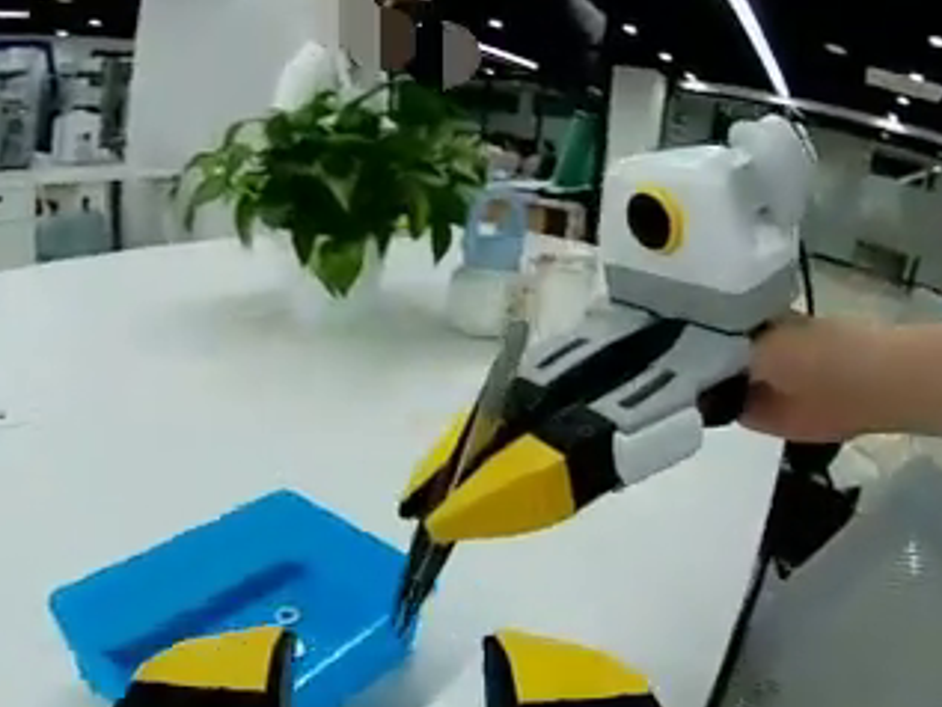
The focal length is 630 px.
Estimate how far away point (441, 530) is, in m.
0.190
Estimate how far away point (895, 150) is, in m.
3.794
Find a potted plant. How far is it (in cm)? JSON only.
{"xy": [346, 173], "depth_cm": 68.3}
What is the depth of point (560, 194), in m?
2.010
